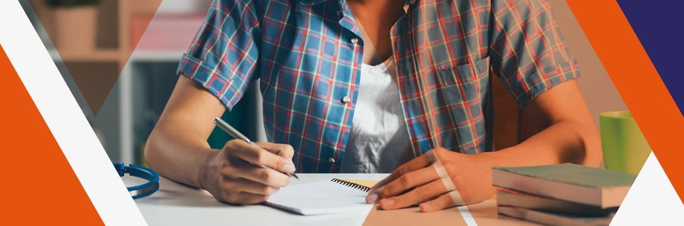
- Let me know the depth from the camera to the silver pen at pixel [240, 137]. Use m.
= 1.2
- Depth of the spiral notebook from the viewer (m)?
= 1.2
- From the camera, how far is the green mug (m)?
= 1.2
